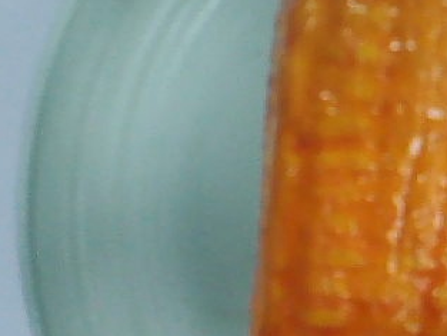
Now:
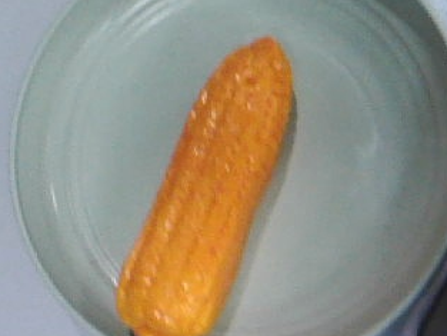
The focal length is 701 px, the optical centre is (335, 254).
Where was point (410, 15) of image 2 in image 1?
out of view
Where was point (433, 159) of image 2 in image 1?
out of view
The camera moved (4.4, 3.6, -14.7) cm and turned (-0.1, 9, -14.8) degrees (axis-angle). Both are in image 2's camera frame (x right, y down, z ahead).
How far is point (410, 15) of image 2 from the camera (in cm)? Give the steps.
Match in image 1: out of view, so can't triangulate
Depth ≈ 28.8 cm
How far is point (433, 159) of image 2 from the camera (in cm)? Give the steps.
Match in image 1: out of view, so can't triangulate
Depth ≈ 29.3 cm
